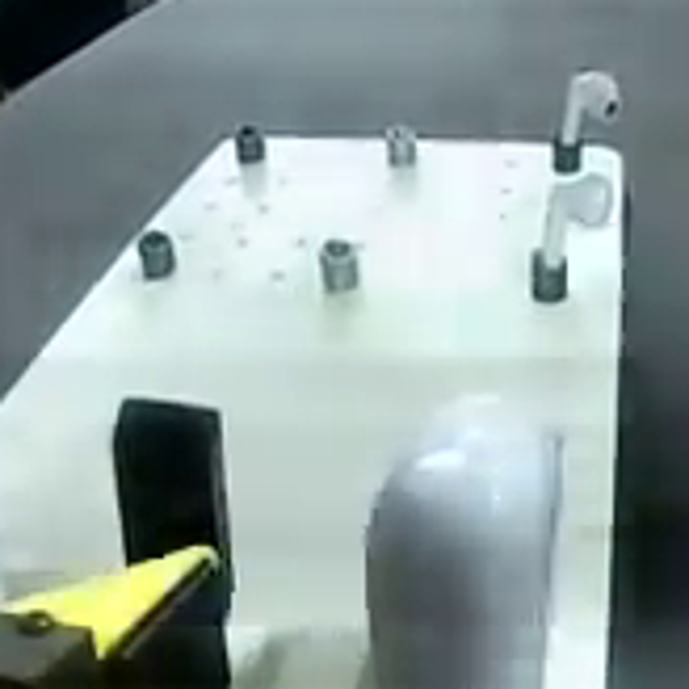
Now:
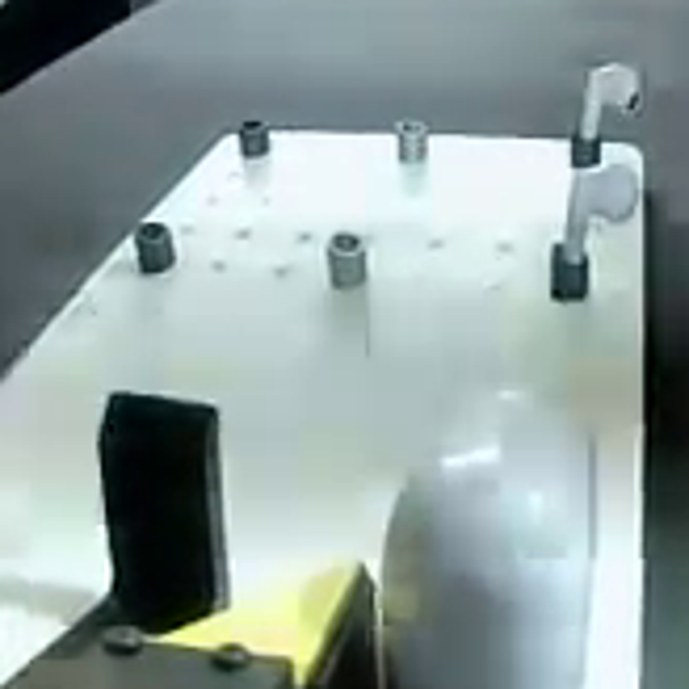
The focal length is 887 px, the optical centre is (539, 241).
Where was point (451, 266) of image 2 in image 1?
[439, 271]
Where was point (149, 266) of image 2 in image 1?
[151, 273]
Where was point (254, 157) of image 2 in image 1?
[250, 163]
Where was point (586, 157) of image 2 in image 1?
[566, 163]
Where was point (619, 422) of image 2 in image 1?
[592, 421]
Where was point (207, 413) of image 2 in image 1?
[211, 417]
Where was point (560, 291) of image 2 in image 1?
[540, 295]
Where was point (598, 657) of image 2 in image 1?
[569, 637]
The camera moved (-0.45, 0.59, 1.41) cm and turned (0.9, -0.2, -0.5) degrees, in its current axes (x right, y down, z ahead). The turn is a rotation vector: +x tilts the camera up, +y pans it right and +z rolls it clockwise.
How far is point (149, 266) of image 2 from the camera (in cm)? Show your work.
In image 1: (151, 273)
Lens distortion: too large to triangulate
Depth ≈ 23.8 cm
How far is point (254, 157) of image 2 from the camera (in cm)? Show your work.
In image 1: (250, 163)
Lens distortion: too large to triangulate
Depth ≈ 31.0 cm
